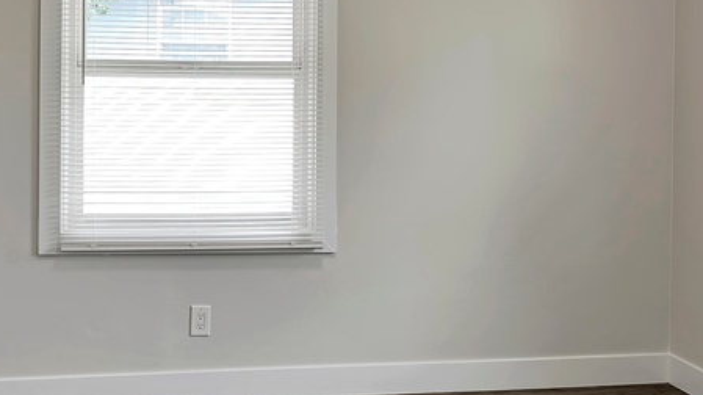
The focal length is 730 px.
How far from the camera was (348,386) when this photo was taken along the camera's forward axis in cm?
313

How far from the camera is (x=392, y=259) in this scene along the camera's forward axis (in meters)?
3.14

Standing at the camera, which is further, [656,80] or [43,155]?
[656,80]

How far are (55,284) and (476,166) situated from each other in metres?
1.78

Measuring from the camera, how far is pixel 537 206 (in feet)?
10.7

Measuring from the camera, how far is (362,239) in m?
3.09

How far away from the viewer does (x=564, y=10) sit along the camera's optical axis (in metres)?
3.19

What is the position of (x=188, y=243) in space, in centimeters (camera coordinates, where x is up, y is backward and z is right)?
(-18, -289, -66)

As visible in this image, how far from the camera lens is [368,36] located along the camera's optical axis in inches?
118

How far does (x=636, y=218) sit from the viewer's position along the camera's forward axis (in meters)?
3.38

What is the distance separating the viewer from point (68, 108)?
2.72 metres

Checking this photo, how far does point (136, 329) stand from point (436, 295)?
4.06ft

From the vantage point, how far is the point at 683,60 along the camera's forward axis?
10.7ft

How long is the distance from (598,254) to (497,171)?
582 mm

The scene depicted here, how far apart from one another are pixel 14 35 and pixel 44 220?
0.72 meters

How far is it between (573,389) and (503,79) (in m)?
1.34

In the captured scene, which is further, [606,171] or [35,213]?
[606,171]

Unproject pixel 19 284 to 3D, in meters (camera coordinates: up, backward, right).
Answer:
(-0.34, -2.76, -1.30)

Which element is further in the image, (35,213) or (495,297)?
(495,297)

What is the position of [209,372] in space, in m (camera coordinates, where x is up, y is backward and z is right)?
(-0.69, -2.98, -0.58)

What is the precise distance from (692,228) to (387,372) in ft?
4.60
